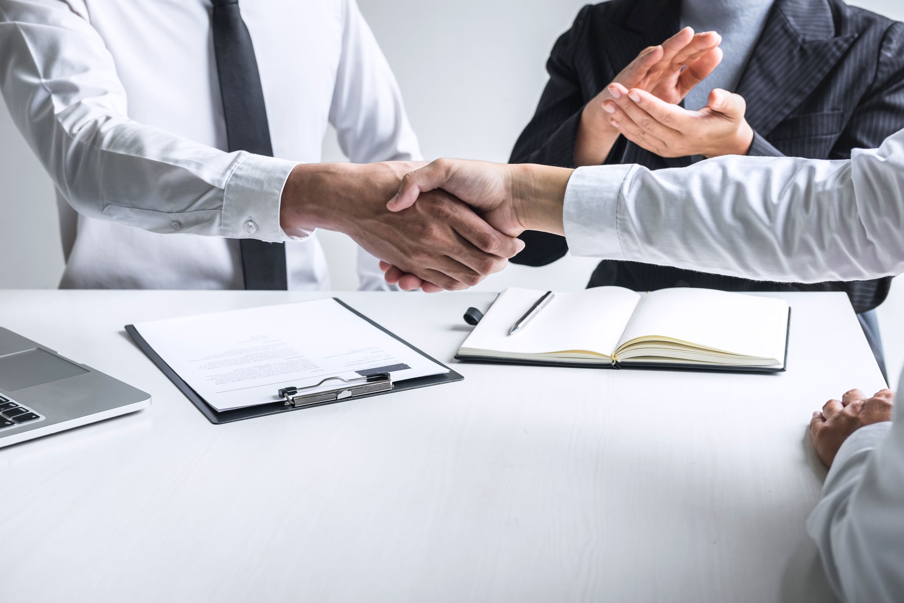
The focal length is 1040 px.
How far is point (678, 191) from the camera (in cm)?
87.1
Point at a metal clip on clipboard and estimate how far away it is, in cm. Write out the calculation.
Pixel: (337, 393)
Edges: (280, 397), (391, 381)
Size in the image = sqrt((391 - 280)^2 + (397 - 381)^2) = 112 px
Actual size: about 9.3 cm
Distance = focal length * actual size / size in the image = 1040 * 9.3 / 112 = 86.4 cm
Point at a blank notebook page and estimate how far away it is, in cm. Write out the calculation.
Pixel: (556, 321)
Edges: (471, 334), (632, 312)
Size in the image = sqrt((632 - 471)^2 + (334 - 312)^2) = 162 px
Actual size: about 15.3 cm
Distance = focal length * actual size / size in the image = 1040 * 15.3 / 162 = 98.2 cm
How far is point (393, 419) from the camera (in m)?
0.82
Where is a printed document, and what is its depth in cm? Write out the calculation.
Pixel: (278, 350)
Edges: (143, 336), (447, 369)
Size in the image = sqrt((447 - 143)^2 + (369 - 336)^2) = 306 px
Actual size: about 27.7 cm
Distance = focal length * actual size / size in the image = 1040 * 27.7 / 306 = 94.1 cm
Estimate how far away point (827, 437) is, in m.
0.75
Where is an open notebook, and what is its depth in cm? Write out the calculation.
Pixel: (637, 330)
Edges: (474, 330), (787, 330)
Size in the image = 787 - 474 = 313 px
Actual size: about 28.3 cm
Distance = focal length * actual size / size in the image = 1040 * 28.3 / 313 = 94.0 cm
